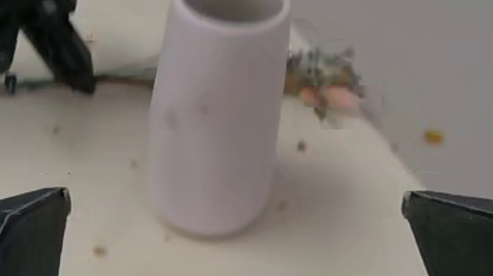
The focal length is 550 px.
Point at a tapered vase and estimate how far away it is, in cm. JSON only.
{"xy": [224, 109], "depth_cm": 26.6}
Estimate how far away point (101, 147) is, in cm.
36.9
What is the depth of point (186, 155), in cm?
28.7
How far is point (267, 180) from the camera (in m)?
0.319
